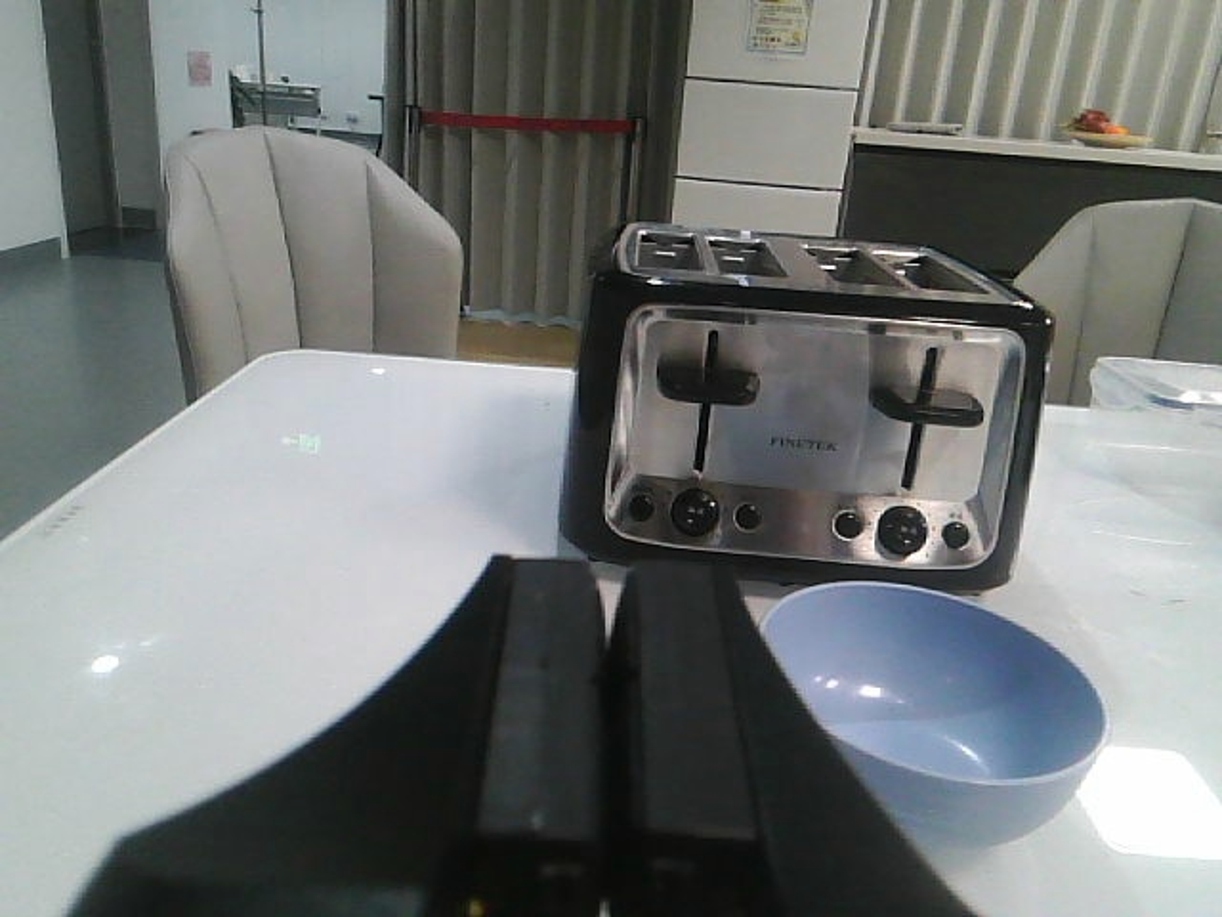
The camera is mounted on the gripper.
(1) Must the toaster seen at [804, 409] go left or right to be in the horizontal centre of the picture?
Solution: Left
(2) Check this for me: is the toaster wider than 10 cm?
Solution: Yes
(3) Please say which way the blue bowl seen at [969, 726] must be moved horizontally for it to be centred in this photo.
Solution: Left
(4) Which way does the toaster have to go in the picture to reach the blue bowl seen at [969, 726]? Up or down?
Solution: Down
